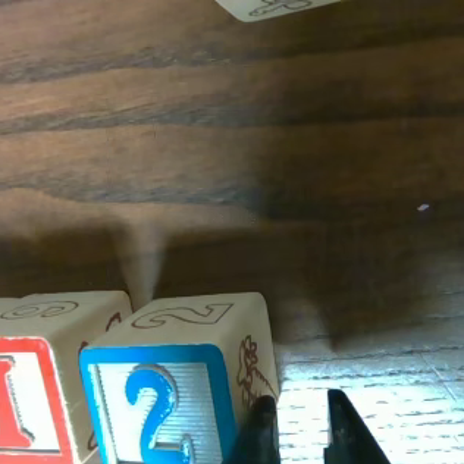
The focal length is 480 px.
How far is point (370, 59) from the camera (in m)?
0.095
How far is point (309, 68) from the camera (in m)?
0.098
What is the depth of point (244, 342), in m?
0.096
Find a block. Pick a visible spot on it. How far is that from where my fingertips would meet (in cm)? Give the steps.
Where the fingertips would meet: pixel (288, 437), depth ≈ 9.5 cm
Block: pixel (181, 367), depth ≈ 8.8 cm
Ahead = object depth - fingertip depth = 8.8 - 9.5 = -0.7 cm
Right of the fingertips ≈ -2.0 cm
Down from the fingertips ≈ -1.5 cm
Distance = sqrt(ahead^2 + right^2 + down^2) = sqrt((-0.7)^2 + (-2.0)^2 + (-1.5)^2) = 2.6 cm
